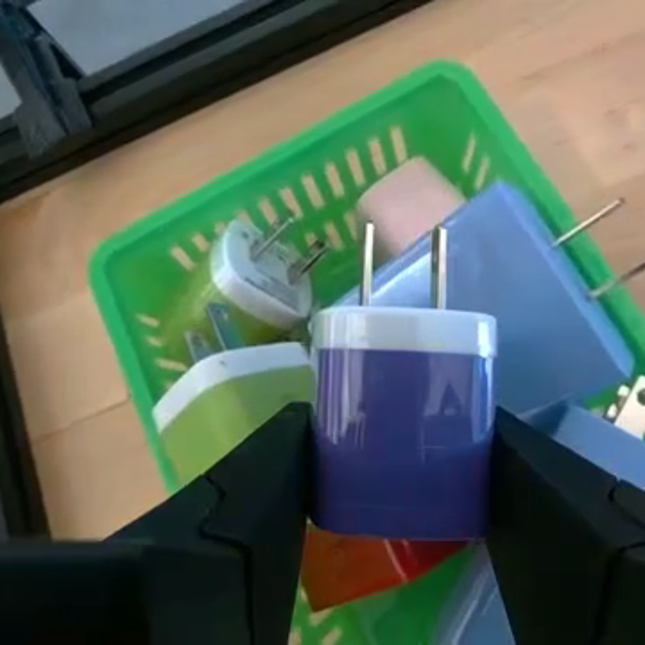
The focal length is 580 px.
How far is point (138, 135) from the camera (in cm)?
22.9
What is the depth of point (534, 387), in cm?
11.2
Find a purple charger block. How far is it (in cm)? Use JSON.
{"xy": [404, 359], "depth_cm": 8.7}
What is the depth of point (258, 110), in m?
0.225
